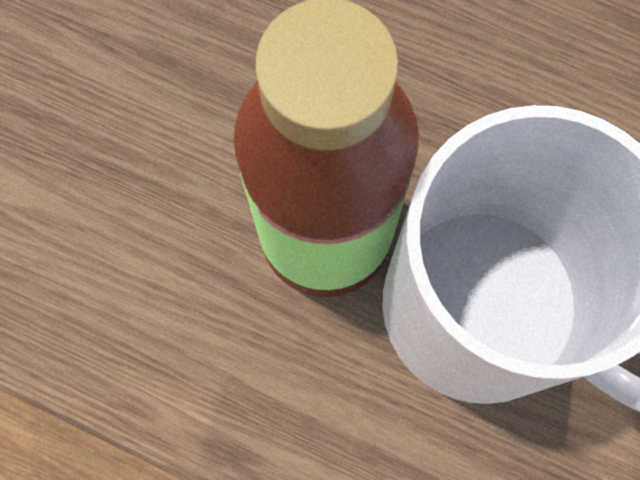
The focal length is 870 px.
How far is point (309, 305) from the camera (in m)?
0.318
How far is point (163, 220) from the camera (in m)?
0.326
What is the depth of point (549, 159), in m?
0.258
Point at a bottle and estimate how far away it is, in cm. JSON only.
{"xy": [326, 146], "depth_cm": 19.2}
